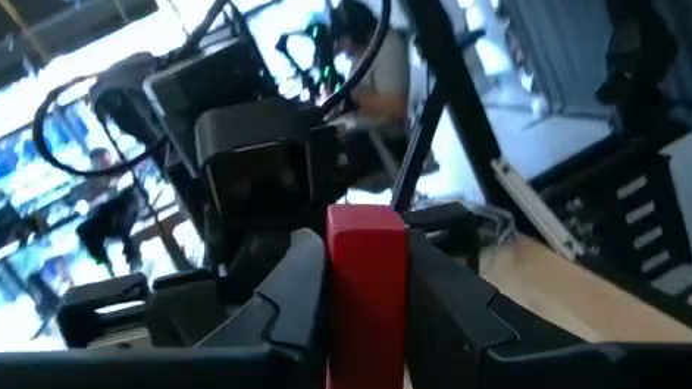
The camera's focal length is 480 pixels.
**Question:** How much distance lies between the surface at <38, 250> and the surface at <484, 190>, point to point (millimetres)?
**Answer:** It's about 3967 mm.

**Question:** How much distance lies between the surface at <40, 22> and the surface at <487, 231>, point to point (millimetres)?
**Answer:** It's about 4164 mm.

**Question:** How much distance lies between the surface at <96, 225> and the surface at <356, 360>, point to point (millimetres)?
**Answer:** It's about 3866 mm.

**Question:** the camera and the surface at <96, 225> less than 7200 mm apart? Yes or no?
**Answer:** Yes

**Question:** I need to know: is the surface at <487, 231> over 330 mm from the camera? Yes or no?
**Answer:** Yes

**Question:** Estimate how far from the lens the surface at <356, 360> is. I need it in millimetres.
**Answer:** Its depth is about 91 mm.

